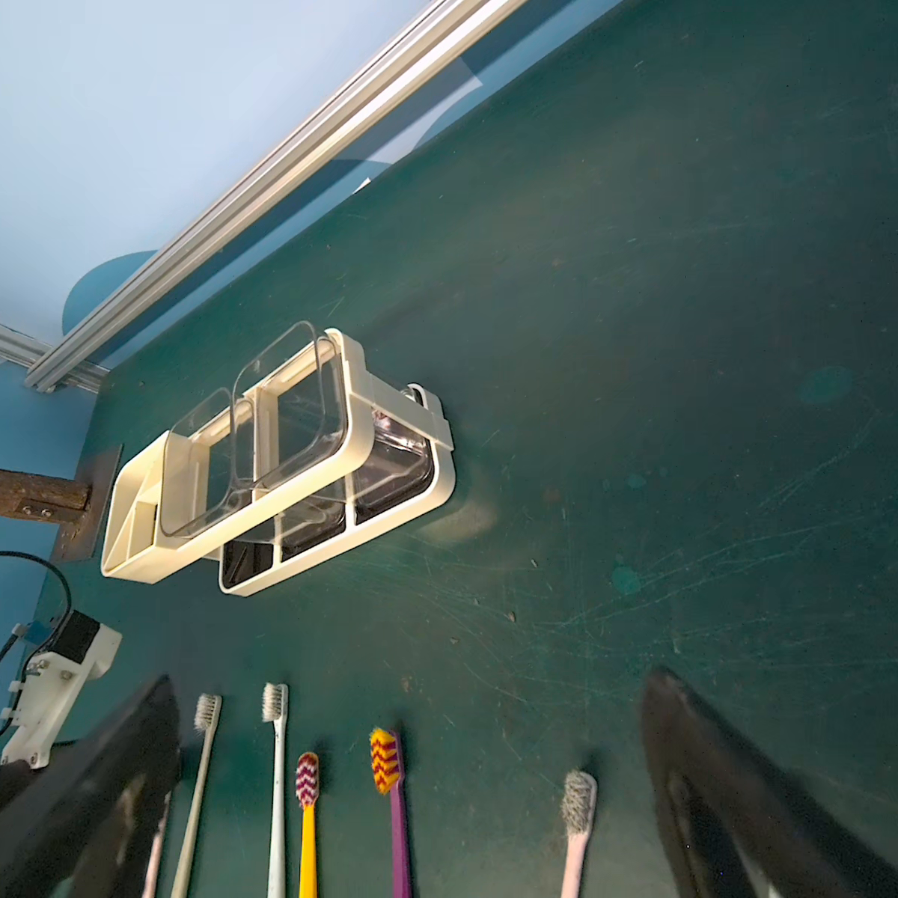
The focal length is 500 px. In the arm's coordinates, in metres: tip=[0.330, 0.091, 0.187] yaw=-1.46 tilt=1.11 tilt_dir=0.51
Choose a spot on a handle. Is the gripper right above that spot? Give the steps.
Handle: pixel (309, 812)
Where the gripper would land: (656, 716)
Error right in the picture ≈ -0.209 m
Error up in the picture ≈ -0.048 m
Picture right, in the arm's axes = (cos(yaw), sin(yaw)) = (cos(-1.46), sin(-1.46)) = (0.111, -0.994)
Picture up, in the arm's axes = (-sin(yaw), cos(yaw)) = (0.994, 0.111)
Move = error right * picture right + error up * picture up = -0.209 * (0.111, -0.994) + (-0.048) * (0.994, 0.111) = (-0.071, 0.202) m
New position = tip + move = (0.330, 0.091) + (-0.071, 0.202) = (0.259, 0.293) m
Distance to move = sqrt((-0.071)^2 + 0.202^2) = 0.214 m
Lined up (within 0.02 m)? 0.214 >= 0.02, so no
